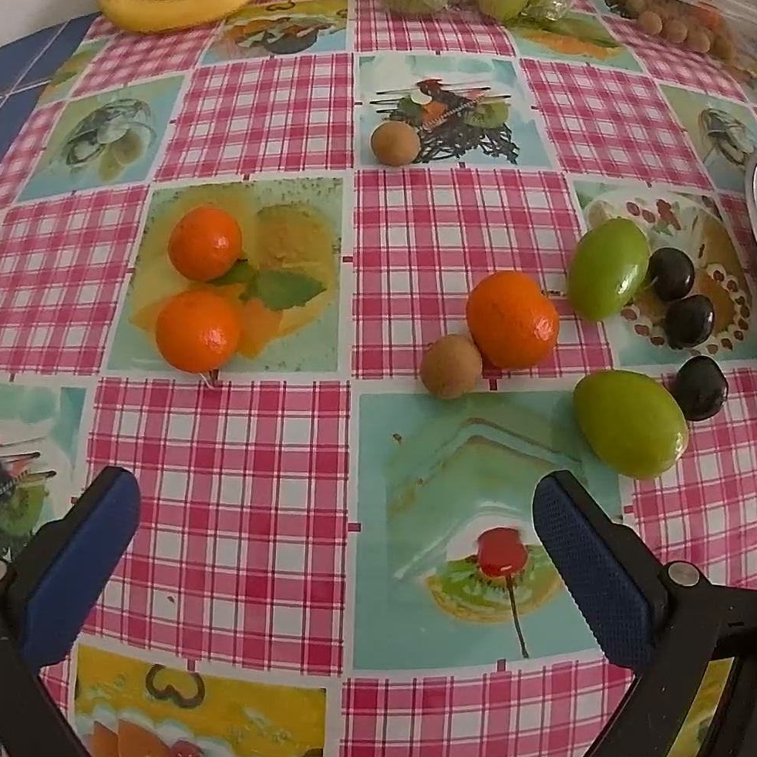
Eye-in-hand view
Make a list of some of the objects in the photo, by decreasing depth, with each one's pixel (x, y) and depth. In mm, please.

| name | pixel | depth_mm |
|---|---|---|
| orange fruit | [206, 243] | 208 |
| black plum | [671, 271] | 192 |
| orange fruit | [198, 331] | 187 |
| green mango | [608, 266] | 180 |
| black plum | [688, 321] | 179 |
| orange fruit | [509, 320] | 172 |
| black plum | [699, 388] | 162 |
| green mango | [630, 420] | 152 |

